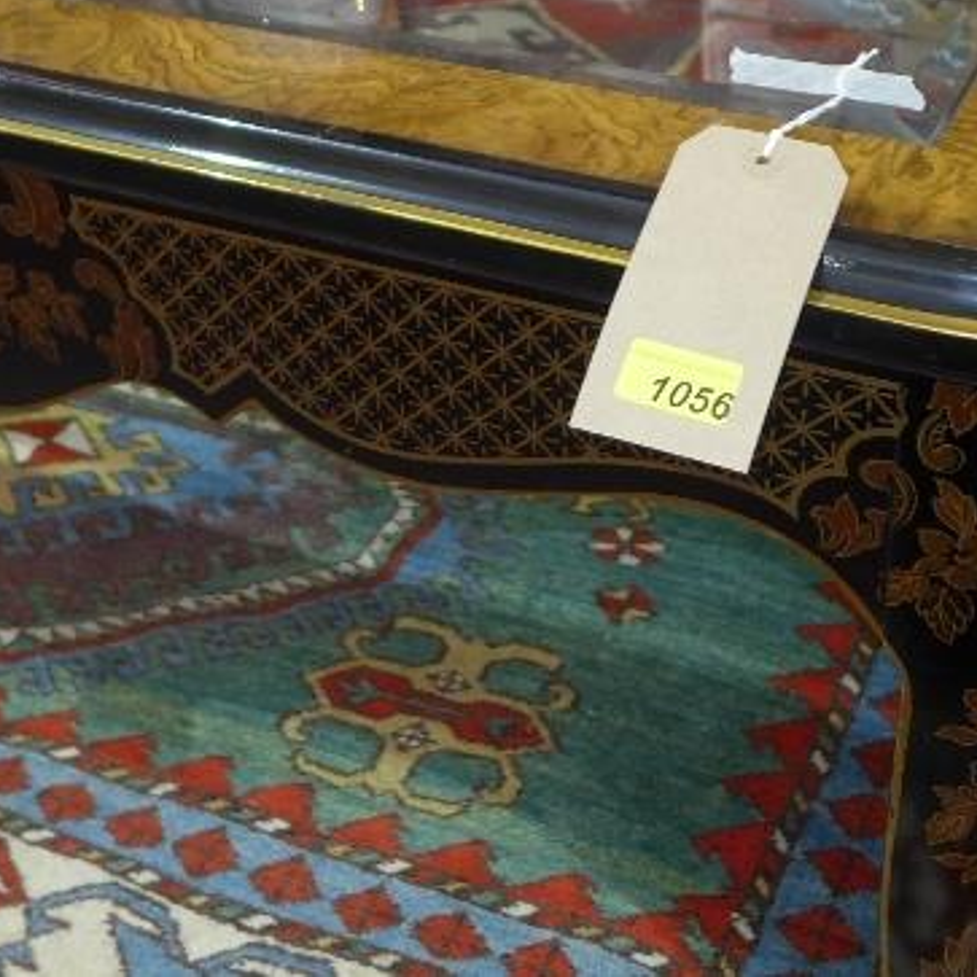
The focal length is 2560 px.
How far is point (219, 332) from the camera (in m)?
1.025
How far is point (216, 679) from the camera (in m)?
1.285
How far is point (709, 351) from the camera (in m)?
0.880
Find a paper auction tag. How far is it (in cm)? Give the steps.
Pixel: (711, 297)
Edges: (647, 445), (779, 141)
Size in pixels = sqrt((779 - 647)^2 + (445 - 141)^2) = 331 px
True size: about 11.5 cm
Depth = focal length * true size / size in pixels = 2560 * 11.5 / 331 = 88.9 cm
